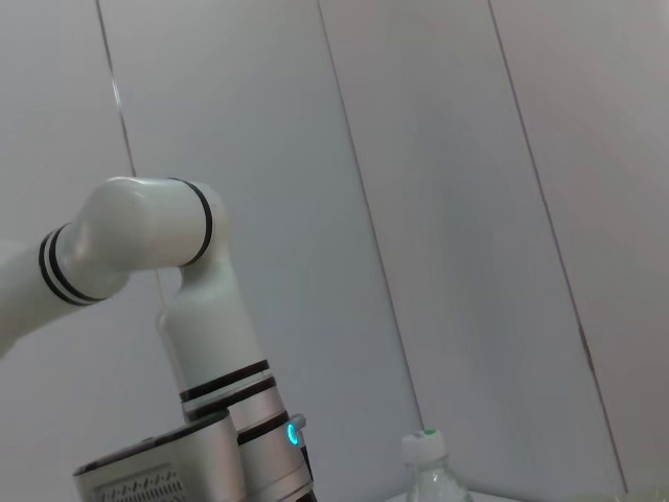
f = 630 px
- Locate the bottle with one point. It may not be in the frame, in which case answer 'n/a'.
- <428, 453>
